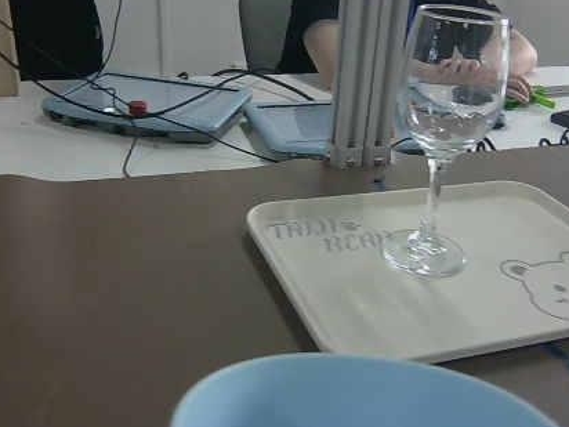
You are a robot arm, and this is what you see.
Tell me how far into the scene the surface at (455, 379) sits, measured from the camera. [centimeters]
18.2 cm
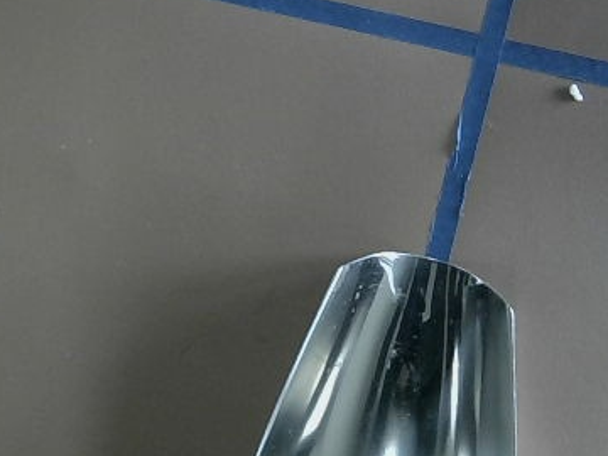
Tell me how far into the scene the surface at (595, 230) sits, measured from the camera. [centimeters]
30.9 cm
